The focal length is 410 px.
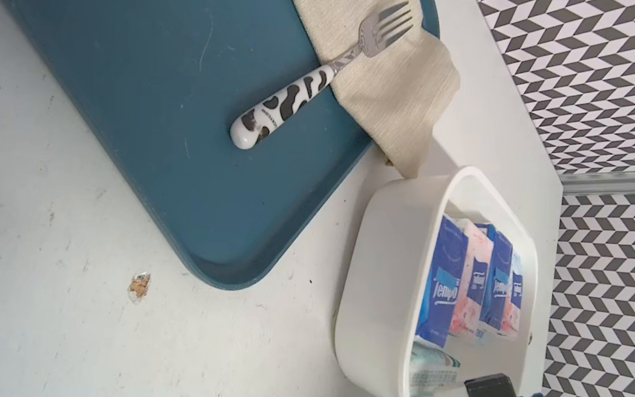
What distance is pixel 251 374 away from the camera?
236mm

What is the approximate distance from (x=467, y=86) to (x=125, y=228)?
17.15 inches

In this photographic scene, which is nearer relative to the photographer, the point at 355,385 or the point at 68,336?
the point at 68,336

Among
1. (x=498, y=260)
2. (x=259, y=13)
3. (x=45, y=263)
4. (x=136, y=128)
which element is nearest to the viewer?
(x=45, y=263)

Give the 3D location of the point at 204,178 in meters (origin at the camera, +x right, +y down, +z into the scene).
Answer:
(-0.058, -0.009, 0.204)

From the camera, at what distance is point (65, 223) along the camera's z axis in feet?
0.511

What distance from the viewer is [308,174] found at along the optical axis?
0.264 m

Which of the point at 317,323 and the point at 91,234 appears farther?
the point at 317,323

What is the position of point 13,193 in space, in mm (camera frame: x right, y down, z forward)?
(-114, -1, 141)

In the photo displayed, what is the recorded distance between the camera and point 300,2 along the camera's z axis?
0.250 m

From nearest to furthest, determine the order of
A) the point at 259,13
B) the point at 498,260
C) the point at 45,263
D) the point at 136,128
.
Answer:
1. the point at 45,263
2. the point at 136,128
3. the point at 259,13
4. the point at 498,260

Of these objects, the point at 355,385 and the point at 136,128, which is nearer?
the point at 136,128

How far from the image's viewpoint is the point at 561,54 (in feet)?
1.965

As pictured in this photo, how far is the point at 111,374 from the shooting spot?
17.0 cm

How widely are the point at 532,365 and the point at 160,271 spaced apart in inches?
29.67

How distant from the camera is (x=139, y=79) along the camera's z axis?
0.580 feet

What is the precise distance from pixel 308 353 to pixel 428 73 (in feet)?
0.723

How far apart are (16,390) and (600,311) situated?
940 mm

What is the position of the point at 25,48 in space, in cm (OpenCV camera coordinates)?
(-11.1, -5.3, 14.4)

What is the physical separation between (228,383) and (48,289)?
4.36 inches

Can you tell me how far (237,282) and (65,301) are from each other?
0.083 meters

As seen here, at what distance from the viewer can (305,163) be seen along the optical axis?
263 millimetres

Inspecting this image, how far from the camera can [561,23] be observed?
553 mm
